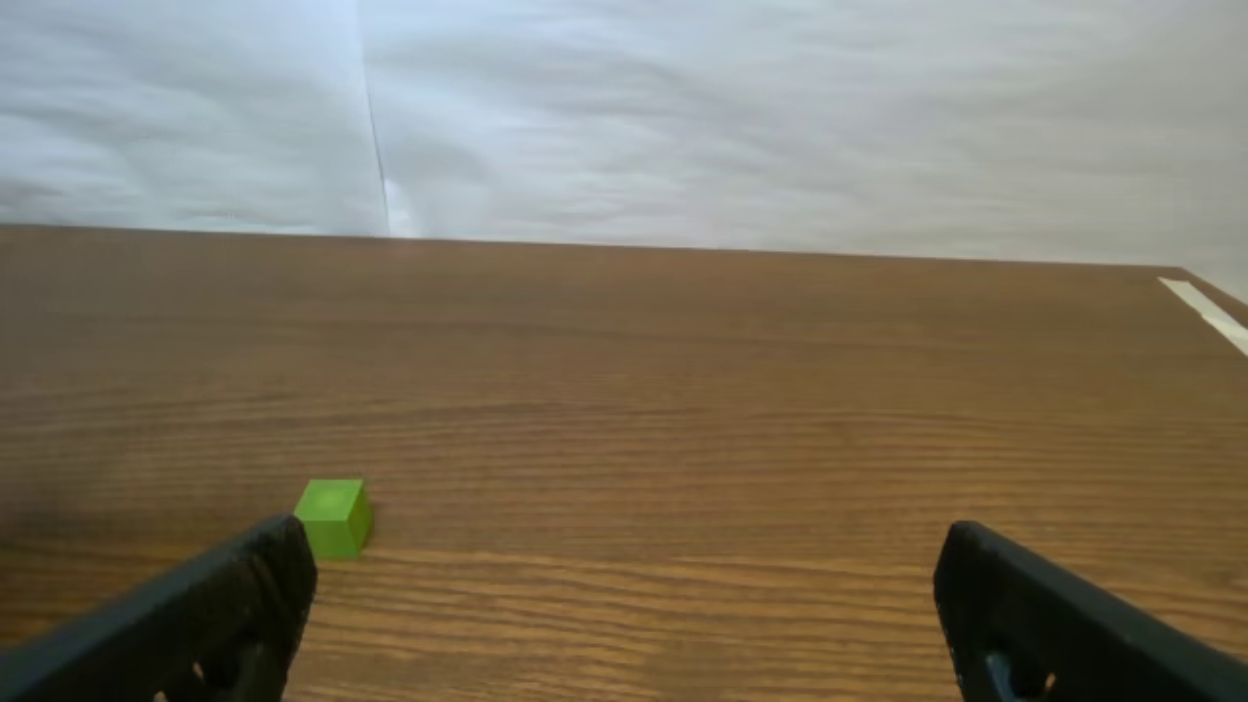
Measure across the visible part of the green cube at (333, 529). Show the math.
Actual size ≈ 3.7 cm
Edge pixels: (332, 479), (335, 557)
Apparent size = √((335 − 332)² + (557 − 479)²) = 78 px
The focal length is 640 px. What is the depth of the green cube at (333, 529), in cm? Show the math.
Distance = focal length × actual size / apparent size = 640 × 3.7 / 78 = 30.4 cm
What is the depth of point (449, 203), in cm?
61.5
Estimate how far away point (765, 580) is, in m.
0.301
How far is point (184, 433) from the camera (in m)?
0.378
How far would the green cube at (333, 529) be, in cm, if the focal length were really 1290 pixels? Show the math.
Distance = focal length × actual size / apparent size = 1290 × 3.7 / 78 = 61.2 cm
